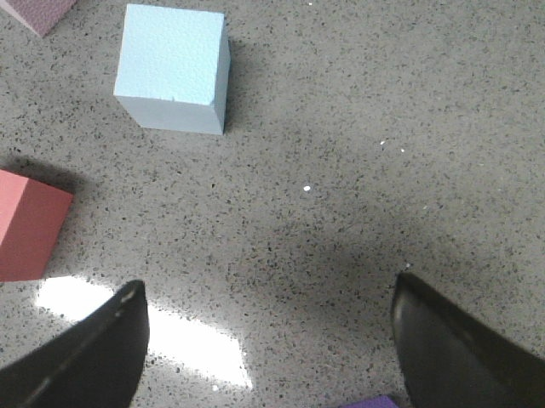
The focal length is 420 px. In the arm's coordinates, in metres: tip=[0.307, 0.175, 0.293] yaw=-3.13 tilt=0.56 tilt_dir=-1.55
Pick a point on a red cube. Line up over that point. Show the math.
Red cube: at (32, 206)
Going straight down, the gripper lands at: (281, 292)
Error right in the picture ≈ -0.147 m
Error up in the picture ≈ 0.056 m
Picture right, in the arm's axes = (cos(yaw), sin(yaw)) = (cos(-3.13), sin(-3.13)) = (-1.000, -0.012)
Picture up, in the arm's axes = (-sin(yaw), cos(yaw)) = (0.012, -1.000)
Move = error right × picture right + error up × picture up = -0.147 × (-1.000, -0.012) + 0.056 × (0.012, -1.000) = (0.148, -0.054) m
Goal = tip + move = (0.307, 0.175) + (0.148, -0.054) = (0.455, 0.121) m
Distance to move = √(0.148² + (-0.054)²) = 0.158 m
Lined up before moving (within 0.02 m)? 0.158 ≥ 0.02, so no
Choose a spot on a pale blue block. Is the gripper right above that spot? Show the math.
Pale blue block: at (174, 59)
Going straight down, the gripper lands at: (281, 292)
Error right in the picture ≈ -0.058 m
Error up in the picture ≈ 0.138 m
Picture right, in the arm's axes = (cos(yaw), sin(yaw)) = (cos(-3.13), sin(-3.13)) = (-1.000, -0.012)
Picture up, in the arm's axes = (-sin(yaw), cos(yaw)) = (0.012, -1.000)
Move = error right × picture right + error up × picture up = -0.058 × (-1.000, -0.012) + 0.138 × (0.012, -1.000) = (0.060, -0.137) m
Goal = tip + move = (0.307, 0.175) + (0.060, -0.137) = (0.367, 0.038) m
Distance to move = √(0.060² + (-0.137)²) = 0.150 m
Lined up (within 0.02 m)? 0.150 ≥ 0.02, so no
